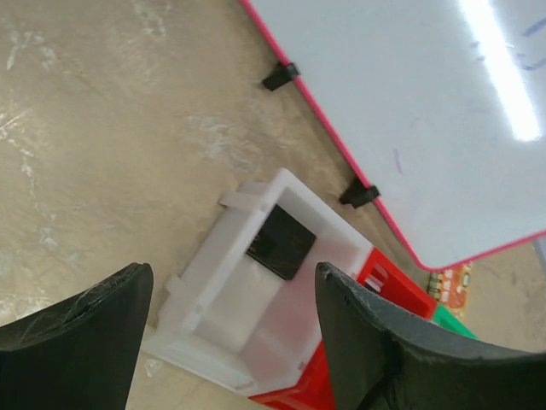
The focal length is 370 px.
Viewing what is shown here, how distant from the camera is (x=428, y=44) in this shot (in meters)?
0.314

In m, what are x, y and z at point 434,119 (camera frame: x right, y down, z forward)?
(0.148, -0.079, 0.346)

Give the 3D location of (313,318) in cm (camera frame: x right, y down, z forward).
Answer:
(3.5, 9.9, 32.3)

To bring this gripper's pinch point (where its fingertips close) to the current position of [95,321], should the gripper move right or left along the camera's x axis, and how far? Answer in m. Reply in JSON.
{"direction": "left", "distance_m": 0.029}

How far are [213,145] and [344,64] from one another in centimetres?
13.7

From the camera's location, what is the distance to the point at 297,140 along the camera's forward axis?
1.244 feet

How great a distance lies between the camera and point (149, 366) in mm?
323

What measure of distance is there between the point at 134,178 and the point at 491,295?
0.559m

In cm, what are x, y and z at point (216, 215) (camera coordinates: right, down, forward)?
(-5.4, 1.0, 34.2)

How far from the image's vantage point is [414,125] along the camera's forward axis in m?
0.351

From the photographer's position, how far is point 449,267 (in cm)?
43.1

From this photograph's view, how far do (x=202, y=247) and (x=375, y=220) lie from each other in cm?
22.0

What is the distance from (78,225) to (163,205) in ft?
0.228

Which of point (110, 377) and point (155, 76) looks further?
point (155, 76)

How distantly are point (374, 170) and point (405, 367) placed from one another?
0.329 metres

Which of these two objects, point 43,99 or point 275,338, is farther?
point 275,338

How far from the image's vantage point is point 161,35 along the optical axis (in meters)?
0.303

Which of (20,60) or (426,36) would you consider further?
(426,36)

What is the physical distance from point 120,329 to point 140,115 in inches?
9.10

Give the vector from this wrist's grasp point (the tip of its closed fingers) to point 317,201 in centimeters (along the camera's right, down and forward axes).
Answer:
(5.2, -2.9, 15.4)

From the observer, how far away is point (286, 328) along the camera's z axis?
340mm

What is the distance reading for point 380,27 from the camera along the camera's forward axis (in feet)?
1.021

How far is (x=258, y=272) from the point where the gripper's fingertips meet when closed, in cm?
22.7

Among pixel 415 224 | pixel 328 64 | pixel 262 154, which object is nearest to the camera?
pixel 328 64

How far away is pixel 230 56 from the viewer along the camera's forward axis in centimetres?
33.5

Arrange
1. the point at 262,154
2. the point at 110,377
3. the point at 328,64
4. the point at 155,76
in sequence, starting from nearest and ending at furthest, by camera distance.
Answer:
the point at 110,377 < the point at 155,76 < the point at 328,64 < the point at 262,154

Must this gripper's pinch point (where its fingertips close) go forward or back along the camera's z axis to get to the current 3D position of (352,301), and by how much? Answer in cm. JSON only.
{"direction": "back", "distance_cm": 4.6}
